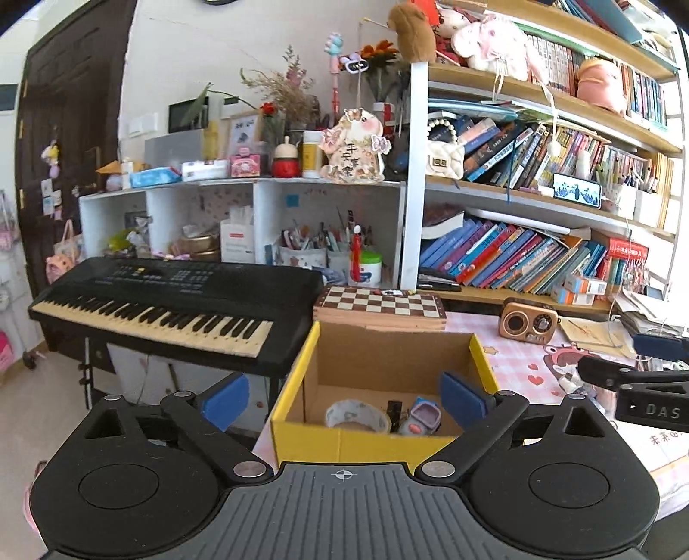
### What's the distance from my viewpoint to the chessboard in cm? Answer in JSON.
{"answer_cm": 72.3}

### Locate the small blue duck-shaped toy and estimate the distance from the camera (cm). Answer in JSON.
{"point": null, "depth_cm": null}

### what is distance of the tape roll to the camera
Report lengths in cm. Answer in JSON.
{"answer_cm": 41.3}

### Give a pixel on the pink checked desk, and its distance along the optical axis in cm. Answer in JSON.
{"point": [523, 366], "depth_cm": 56.8}

